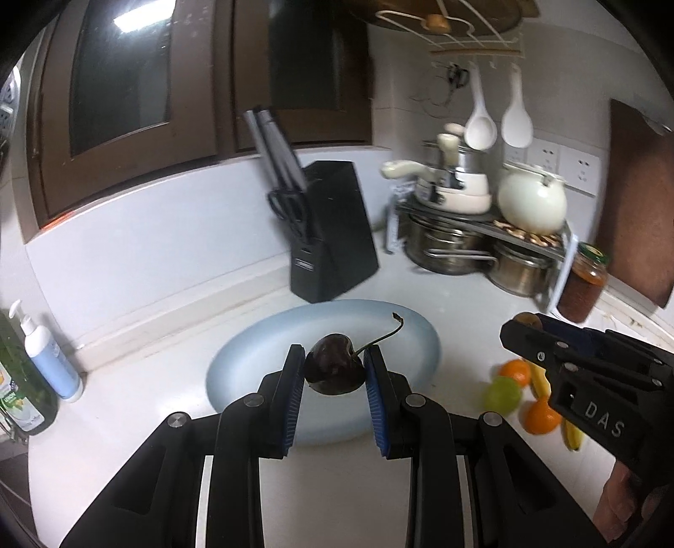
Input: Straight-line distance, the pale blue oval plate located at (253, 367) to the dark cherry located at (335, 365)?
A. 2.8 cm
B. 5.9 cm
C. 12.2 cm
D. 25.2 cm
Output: D
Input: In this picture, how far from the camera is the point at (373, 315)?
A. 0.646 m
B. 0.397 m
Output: B
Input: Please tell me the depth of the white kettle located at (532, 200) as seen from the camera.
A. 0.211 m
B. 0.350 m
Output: B
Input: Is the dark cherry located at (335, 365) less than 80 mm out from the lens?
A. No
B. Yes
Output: A
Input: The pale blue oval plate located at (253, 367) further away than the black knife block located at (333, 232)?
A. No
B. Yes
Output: A
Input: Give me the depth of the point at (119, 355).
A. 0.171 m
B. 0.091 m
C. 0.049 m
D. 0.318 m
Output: D
